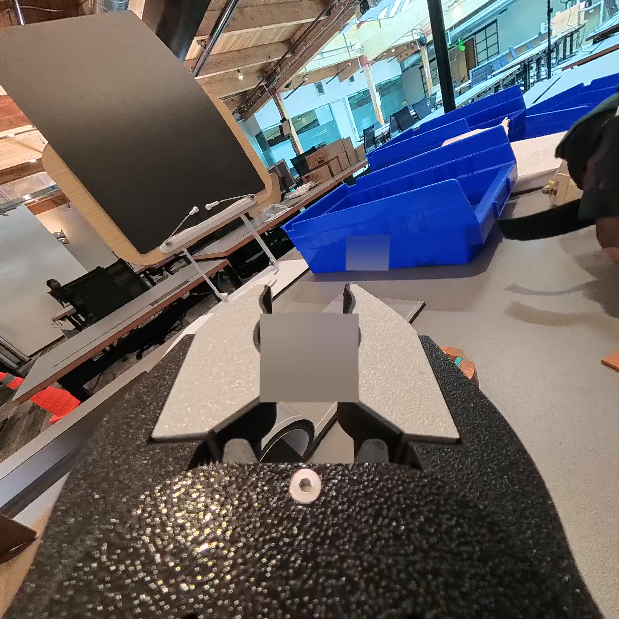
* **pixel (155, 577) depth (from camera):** 3.9 centimeters
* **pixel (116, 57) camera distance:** 47.8 centimeters
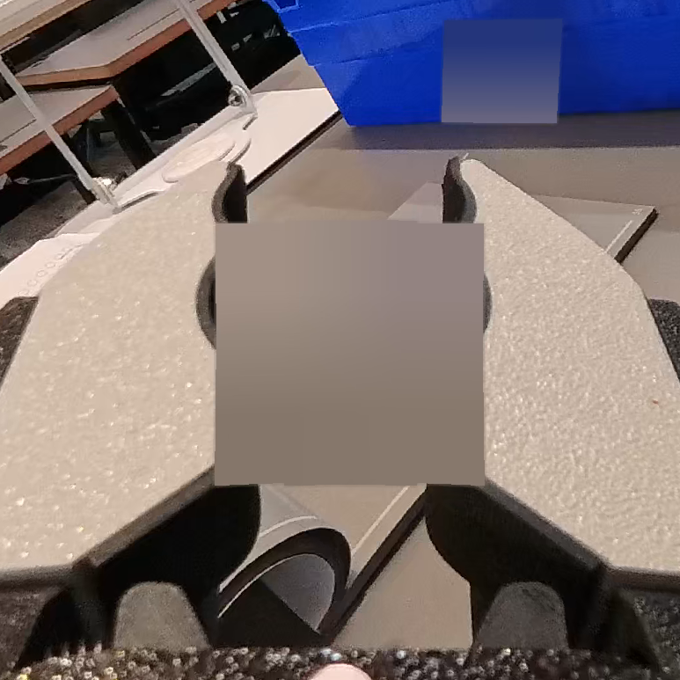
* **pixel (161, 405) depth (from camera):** 7.9 centimeters
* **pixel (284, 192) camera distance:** 43.9 centimeters
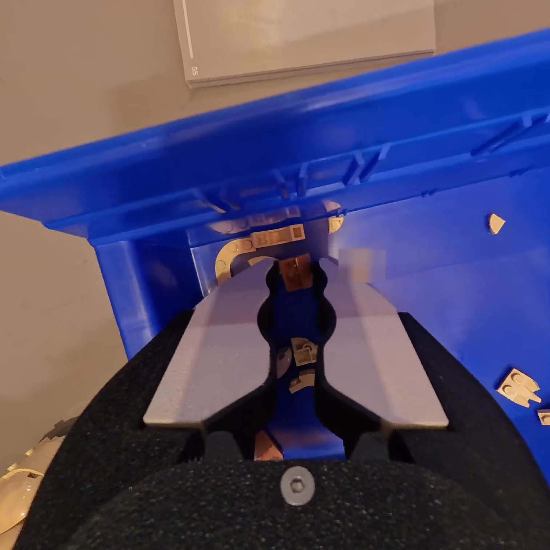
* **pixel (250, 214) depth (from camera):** 11.8 centimeters
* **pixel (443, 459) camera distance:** 5.4 centimeters
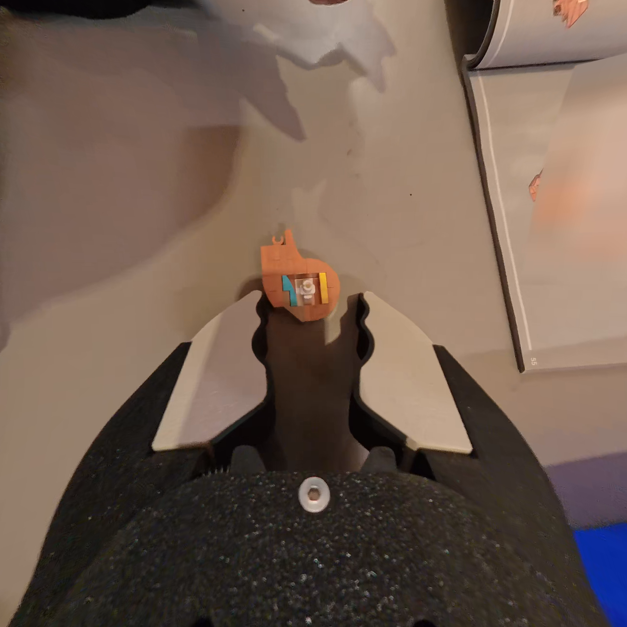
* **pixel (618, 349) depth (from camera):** 14.0 centimeters
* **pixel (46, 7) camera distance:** 17.2 centimeters
